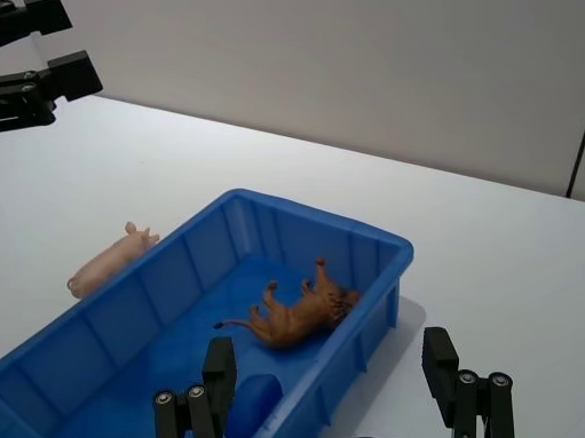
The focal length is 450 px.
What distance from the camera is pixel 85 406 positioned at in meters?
0.325

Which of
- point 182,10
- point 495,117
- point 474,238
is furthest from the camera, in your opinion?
point 182,10

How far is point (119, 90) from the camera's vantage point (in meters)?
0.831

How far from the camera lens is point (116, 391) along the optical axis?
1.093ft

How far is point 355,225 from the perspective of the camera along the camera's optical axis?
1.130 feet

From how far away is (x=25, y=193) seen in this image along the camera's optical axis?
59.9 cm

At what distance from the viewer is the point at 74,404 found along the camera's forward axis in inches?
12.60

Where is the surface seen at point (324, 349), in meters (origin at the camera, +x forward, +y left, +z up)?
(0.258, -0.019, -0.076)

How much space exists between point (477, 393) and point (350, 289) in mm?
202

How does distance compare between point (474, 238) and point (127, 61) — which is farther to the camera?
point (127, 61)

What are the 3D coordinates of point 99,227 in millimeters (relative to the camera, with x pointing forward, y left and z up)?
(521, 219, -10)

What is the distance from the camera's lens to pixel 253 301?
38.9cm

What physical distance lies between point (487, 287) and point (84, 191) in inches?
19.24

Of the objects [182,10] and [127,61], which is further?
[127,61]

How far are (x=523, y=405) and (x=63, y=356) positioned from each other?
0.308m

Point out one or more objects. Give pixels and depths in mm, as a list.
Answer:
- box (330, 223): 352 mm

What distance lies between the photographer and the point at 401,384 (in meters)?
0.310

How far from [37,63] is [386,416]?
3.040ft
